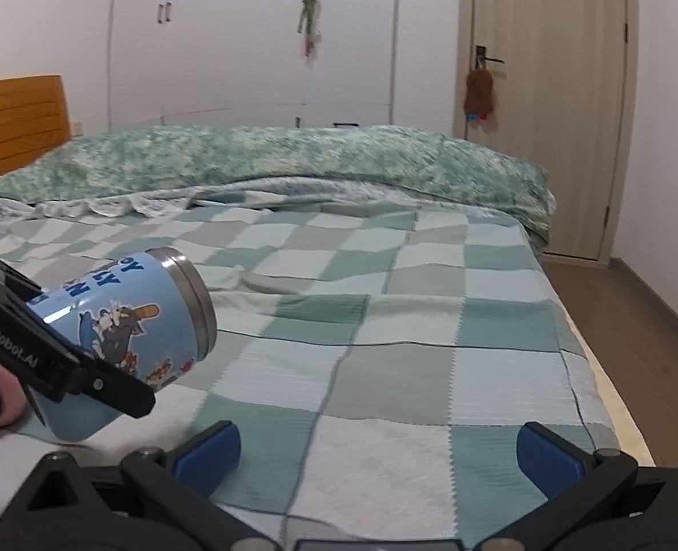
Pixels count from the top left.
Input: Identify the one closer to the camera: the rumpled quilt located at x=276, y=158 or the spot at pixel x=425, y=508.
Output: spot at pixel x=425, y=508
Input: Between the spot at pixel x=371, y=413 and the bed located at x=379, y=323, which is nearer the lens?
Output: spot at pixel x=371, y=413
